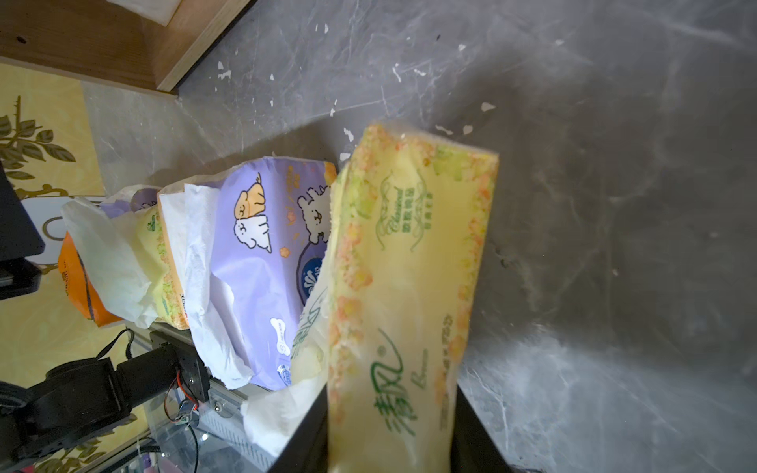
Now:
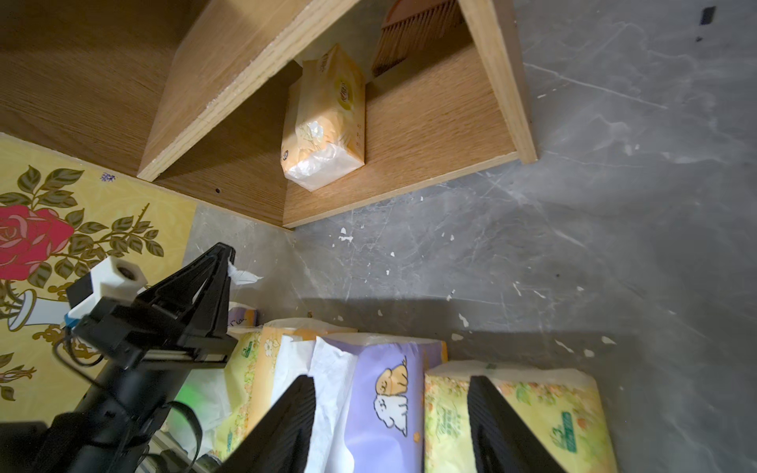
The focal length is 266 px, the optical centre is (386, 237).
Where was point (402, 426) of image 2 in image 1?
[265, 244]
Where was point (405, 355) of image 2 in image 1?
[259, 171]
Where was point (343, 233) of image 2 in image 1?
[221, 69]
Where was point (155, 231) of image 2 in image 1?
[48, 131]
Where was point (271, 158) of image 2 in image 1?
out of view
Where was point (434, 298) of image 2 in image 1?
[319, 118]
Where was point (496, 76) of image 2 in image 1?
out of view
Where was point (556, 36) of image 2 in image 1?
out of view
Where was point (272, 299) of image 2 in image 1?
[182, 174]
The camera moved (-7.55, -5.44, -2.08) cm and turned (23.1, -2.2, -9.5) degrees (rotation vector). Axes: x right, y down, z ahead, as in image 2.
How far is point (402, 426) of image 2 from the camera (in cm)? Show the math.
In image 1: (265, 244)
Lens distortion: small, but non-square pixels can throw off triangulation
Depth ≈ 15.7 cm
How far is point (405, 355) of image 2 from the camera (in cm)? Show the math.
In image 1: (259, 171)
Lens distortion: small, but non-square pixels can throw off triangulation
Depth ≈ 17.2 cm
